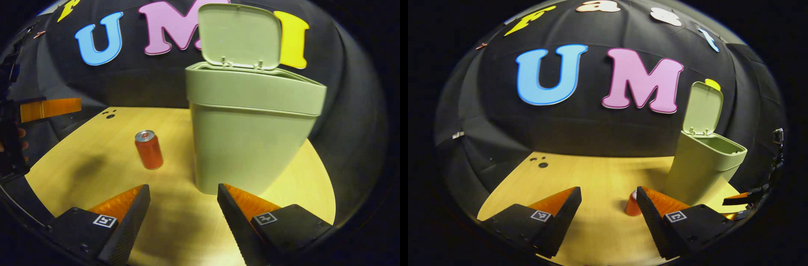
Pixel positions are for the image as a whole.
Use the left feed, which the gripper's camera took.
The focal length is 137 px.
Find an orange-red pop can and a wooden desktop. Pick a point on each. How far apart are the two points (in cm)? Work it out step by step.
Orange-red pop can: at (149, 149), depth ≈ 33.8 cm
Wooden desktop: at (99, 172), depth ≈ 37.1 cm
Offset across the image ≈ 21.1 cm
Depth offset = 37.1 - 33.8 = 3.3 cm
Distance = sqrt(offset across the image^2 + depth offset^2) = sqrt(21.1^2 + 3.3^2) = 21.4 cm
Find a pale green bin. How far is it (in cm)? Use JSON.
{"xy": [250, 134], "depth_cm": 16.3}
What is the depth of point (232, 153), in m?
0.192
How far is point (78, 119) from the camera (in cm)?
79.9
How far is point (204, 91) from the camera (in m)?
0.148
